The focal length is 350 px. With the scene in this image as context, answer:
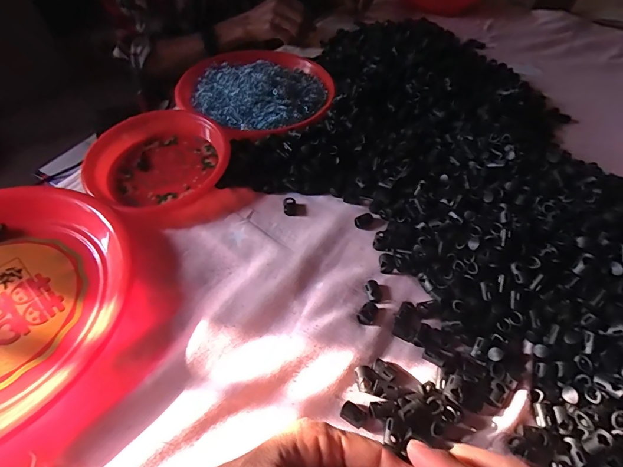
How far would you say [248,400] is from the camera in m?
0.28

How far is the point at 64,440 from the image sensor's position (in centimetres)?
25.3

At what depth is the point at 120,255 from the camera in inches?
12.93

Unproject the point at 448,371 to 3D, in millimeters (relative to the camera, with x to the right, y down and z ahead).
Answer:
(112, 112, 286)

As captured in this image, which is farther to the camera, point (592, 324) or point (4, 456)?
point (592, 324)

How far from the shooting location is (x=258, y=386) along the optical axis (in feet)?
0.92

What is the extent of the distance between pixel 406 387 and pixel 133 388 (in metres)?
0.22

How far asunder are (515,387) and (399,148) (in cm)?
28.0

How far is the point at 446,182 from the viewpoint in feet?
1.27

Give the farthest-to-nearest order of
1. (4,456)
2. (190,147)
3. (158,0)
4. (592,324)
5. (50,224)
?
(158,0), (190,147), (50,224), (592,324), (4,456)

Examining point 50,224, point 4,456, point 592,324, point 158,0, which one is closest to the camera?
point 4,456

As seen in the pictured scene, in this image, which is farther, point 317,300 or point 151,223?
point 151,223

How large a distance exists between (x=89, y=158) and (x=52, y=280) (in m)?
0.15

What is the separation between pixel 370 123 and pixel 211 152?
213 millimetres

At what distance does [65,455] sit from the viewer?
0.819 ft

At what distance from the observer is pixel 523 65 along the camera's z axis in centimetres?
60.8

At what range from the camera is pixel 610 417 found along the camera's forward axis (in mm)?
260

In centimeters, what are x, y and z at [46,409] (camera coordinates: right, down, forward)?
(-18.7, 12.5, 24.9)

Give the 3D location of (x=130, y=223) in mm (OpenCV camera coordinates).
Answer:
(-183, -10, 355)

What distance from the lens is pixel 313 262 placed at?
0.36 m

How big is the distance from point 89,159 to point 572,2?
0.97m

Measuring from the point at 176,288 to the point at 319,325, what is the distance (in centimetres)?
14.1

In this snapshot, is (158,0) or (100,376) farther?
(158,0)
